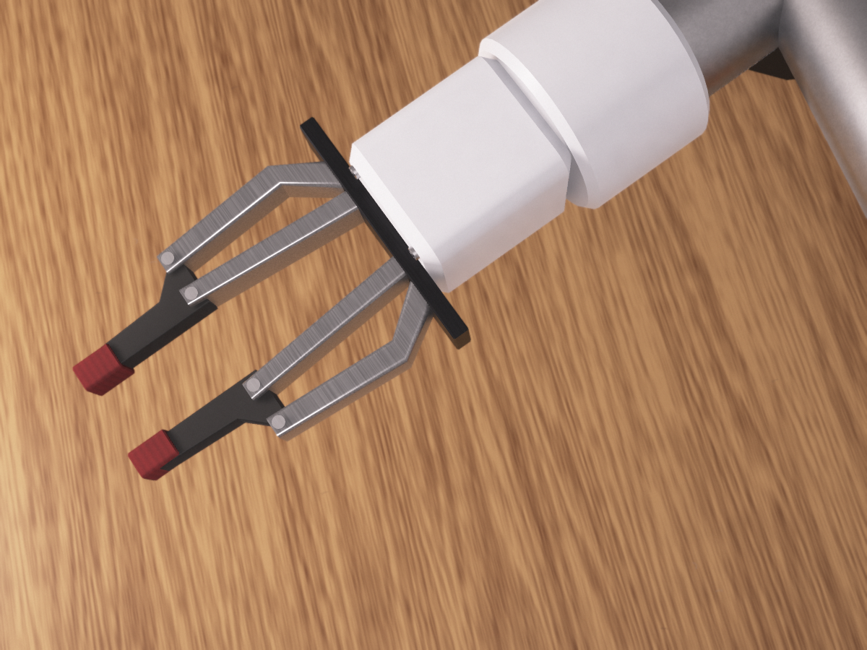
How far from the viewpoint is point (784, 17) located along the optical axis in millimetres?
375

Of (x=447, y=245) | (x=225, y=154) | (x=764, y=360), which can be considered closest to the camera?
(x=447, y=245)

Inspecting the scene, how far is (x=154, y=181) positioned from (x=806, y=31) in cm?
41.5

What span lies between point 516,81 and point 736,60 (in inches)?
3.01

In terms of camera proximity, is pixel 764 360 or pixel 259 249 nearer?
pixel 259 249

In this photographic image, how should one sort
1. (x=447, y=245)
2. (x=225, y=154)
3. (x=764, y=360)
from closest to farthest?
(x=447, y=245), (x=764, y=360), (x=225, y=154)

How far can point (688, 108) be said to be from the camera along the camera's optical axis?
1.210ft

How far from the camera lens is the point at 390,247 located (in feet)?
1.232

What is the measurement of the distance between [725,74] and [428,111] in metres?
0.103

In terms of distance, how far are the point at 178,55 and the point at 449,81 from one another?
0.373 m

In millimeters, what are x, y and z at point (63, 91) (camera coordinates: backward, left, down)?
(-685, 224, -142)

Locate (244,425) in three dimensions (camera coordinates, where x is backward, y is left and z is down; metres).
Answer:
(-0.618, 0.103, 0.055)

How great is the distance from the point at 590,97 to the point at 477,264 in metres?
0.071

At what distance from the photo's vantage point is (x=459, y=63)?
0.690 metres

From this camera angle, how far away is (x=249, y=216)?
0.389 meters

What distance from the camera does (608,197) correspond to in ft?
1.258

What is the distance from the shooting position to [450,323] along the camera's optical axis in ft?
1.210

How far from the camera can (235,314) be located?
0.639 m

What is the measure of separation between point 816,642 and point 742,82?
12.90 inches

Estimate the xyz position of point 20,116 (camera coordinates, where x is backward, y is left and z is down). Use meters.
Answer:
(-0.680, 0.249, -0.125)

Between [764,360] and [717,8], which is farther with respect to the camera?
[764,360]

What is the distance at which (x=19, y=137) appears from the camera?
67.5cm
